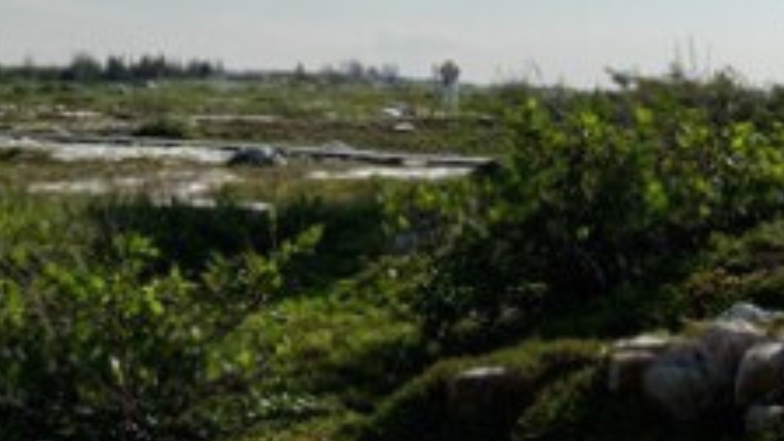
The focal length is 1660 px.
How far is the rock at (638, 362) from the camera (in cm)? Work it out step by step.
Edge pixels: (652, 334), (612, 390)
Physical size: about 27.8 cm
Size in the image = sqrt((652 - 612)^2 + (390 - 334)^2) = 69 px
Distance = focal length * physical size / size in the image = 1660 * 27.8 / 69 = 668.8 cm
